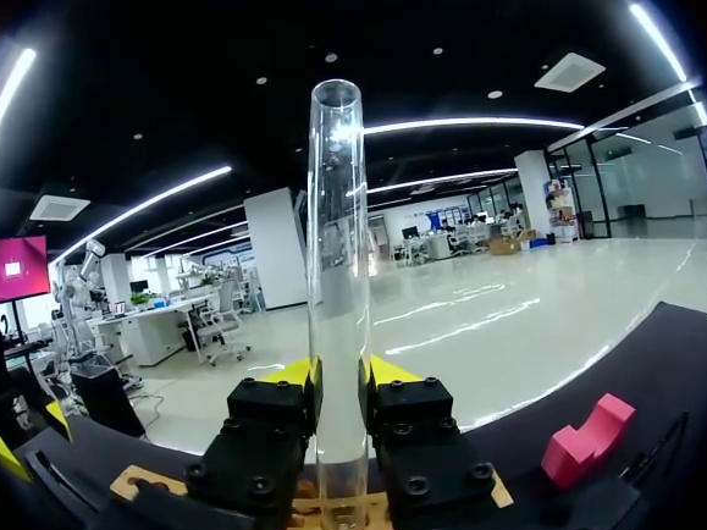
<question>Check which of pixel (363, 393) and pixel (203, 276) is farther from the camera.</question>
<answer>pixel (203, 276)</answer>
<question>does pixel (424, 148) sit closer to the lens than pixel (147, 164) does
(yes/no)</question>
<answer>No.</answer>
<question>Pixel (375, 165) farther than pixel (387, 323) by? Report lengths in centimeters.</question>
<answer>193</answer>
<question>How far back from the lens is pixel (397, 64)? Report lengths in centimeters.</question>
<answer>221</answer>
